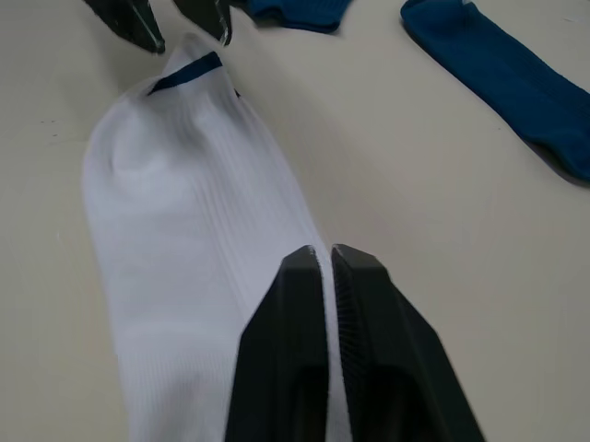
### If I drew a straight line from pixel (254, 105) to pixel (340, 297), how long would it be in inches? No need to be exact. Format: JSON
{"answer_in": 6}

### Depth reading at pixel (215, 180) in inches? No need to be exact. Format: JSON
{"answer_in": 6}

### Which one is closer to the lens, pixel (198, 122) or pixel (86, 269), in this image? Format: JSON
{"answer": "pixel (86, 269)"}

